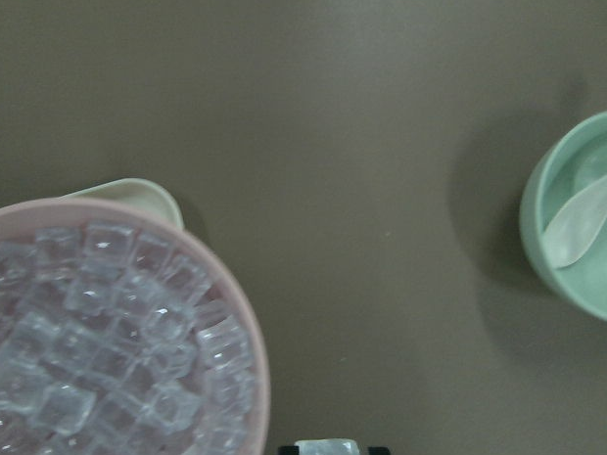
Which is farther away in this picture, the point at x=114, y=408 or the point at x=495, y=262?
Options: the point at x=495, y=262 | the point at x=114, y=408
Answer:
the point at x=495, y=262
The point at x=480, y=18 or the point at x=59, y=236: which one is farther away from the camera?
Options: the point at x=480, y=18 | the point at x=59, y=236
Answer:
the point at x=480, y=18
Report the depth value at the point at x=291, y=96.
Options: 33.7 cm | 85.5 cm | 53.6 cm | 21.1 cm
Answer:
33.7 cm
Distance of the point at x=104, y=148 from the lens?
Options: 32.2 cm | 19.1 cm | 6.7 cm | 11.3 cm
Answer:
32.2 cm
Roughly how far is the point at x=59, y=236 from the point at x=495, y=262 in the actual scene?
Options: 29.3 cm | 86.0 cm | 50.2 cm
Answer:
29.3 cm
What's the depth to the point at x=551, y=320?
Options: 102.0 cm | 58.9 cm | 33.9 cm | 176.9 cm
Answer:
33.9 cm
